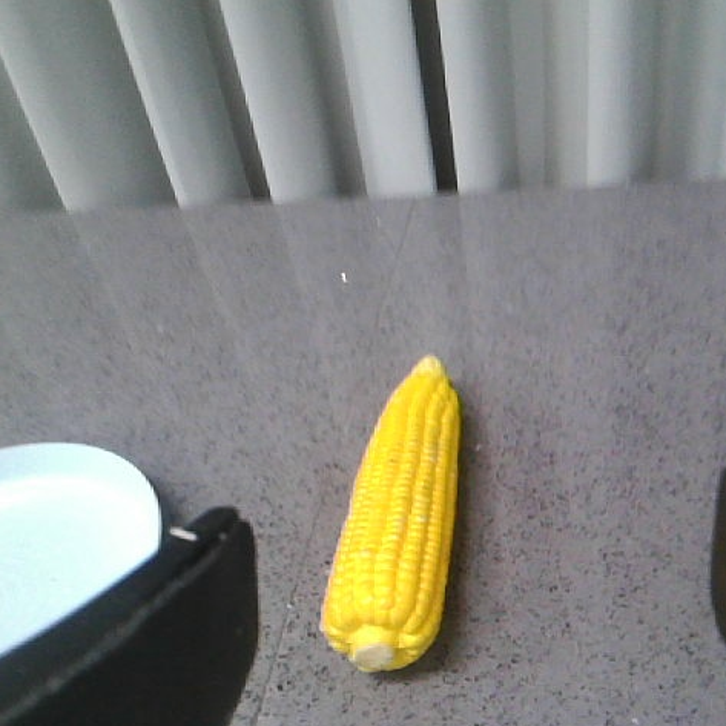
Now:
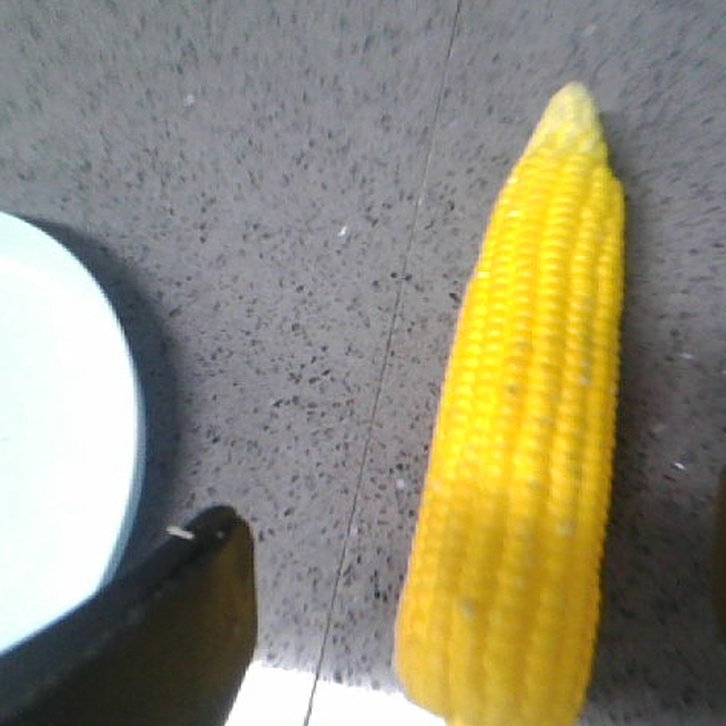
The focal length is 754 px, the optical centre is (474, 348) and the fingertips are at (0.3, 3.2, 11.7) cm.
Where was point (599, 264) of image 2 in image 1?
[442, 418]
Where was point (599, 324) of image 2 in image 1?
[442, 441]
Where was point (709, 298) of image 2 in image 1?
[516, 456]
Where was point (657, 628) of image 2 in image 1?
[493, 624]
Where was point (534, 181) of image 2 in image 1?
[407, 386]
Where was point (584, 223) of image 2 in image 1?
[433, 399]
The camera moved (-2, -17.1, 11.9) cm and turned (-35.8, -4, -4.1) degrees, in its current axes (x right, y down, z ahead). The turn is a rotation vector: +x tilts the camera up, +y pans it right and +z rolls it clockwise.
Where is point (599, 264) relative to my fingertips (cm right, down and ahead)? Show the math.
In image 1: (442, 418)
Lens distortion: small
Corrected for the turn = (442, 418) rotated by (35.8, 4, 4.1) degrees = (509, -97)
Disparity in y = -97 − 264 = -361 px
Pixels from centre = -97 − 348 = -445 px
Depth = (focal length × move down − pixels from centre × move ahead) ÷ disparity = (754 × (-17.1) − (-445) × 11.9) ÷ (-361) = (-12893.4 − (-5295.5)) ÷ (-361) = -7597.9 ÷ (-361) = 21.0 cm
Right of the camera = (x − centre x) × depth ÷ focal length = (599 − 474) × 21.0 ÷ 754 = 3.5 cm
Down from the camera = (y − centre y) × depth ÷ focal length = (264 − 348) × 21.0 ÷ 754 = -2.3 cm
From the fingertips = (right, down, depth) − fingertips = (3.5, -2.3, 21.0) − (0.3, 3.2, 11.7) = (3.2, -5.5, 9.3) cm
Between the fingers? no
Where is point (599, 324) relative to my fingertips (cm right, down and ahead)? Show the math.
In image 1: (442, 441)
Lens distortion: small
Corrected for the turn = (442, 441) rotated by (35.8, 4, 4.1) degrees = (507, -67)
Disparity in y = -67 − 324 = -391 px
Pixels from centre = -67 − 348 = -415 px
Depth = (focal length × move down − pixels from centre × move ahead) ÷ disparity = (754 × (-17.1) − (-415) × 11.9) ÷ (-391) = (-12893.4 − (-4938.5)) ÷ (-391) = -7954.9 ÷ (-391) = 20.3 cm
Right of the camera = (x − centre x) × depth ÷ focal length = (599 − 474) × 20.3 ÷ 754 = 3.4 cm
Down from the camera = (y − centre y) × depth ÷ focal length = (324 − 348) × 20.3 ÷ 754 = -0.6 cm
From the fingertips = (right, down, depth) − fingertips = (3.4, -0.6, 20.3) − (0.3, 3.2, 11.7) = (3.1, -3.8, 8.6) cm
Between the fingers? no
